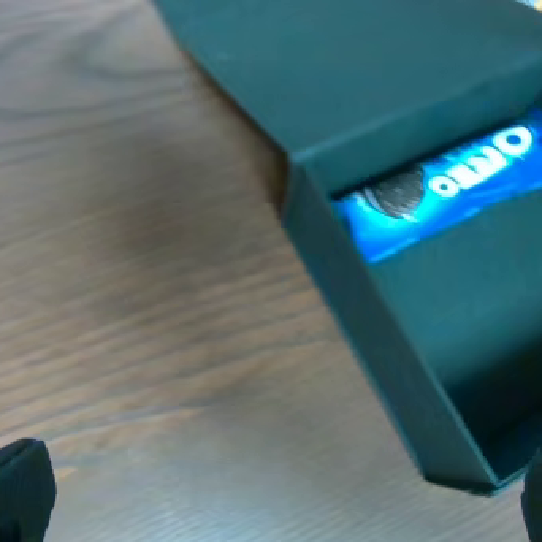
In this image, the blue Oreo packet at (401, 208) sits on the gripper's right.
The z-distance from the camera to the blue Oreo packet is 29.9 cm.
